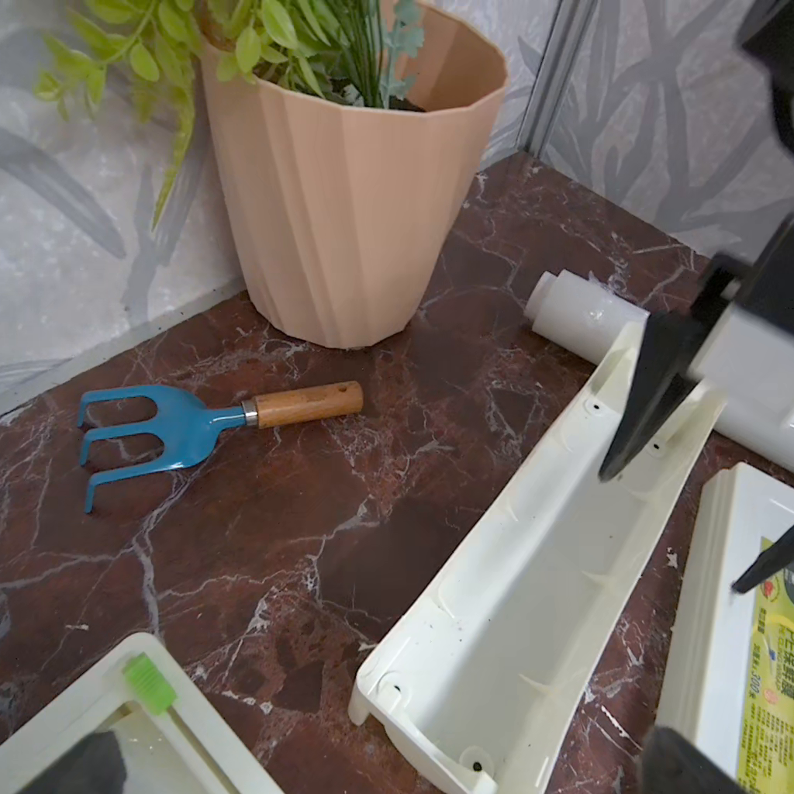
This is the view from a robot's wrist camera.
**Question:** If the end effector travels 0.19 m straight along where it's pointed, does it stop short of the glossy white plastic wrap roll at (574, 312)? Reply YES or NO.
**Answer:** YES

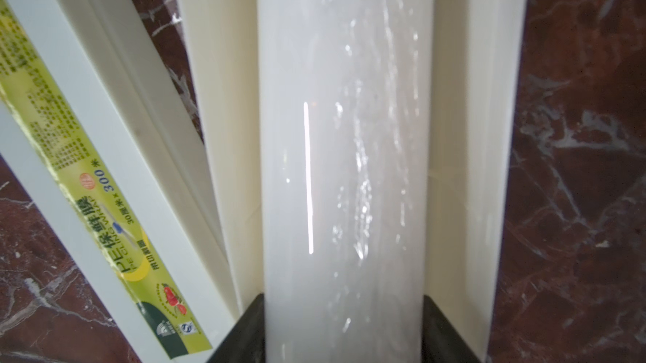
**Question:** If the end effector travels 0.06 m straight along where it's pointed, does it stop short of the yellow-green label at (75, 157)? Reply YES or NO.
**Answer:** NO

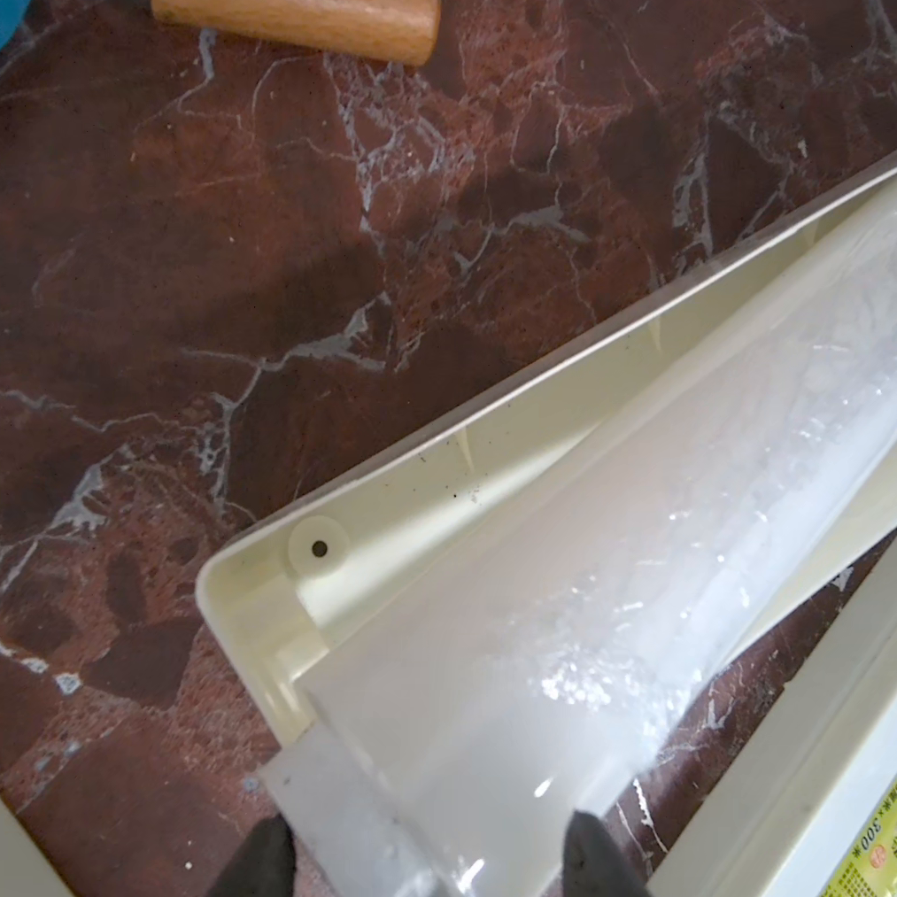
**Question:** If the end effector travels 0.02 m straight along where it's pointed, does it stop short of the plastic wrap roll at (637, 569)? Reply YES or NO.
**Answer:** YES

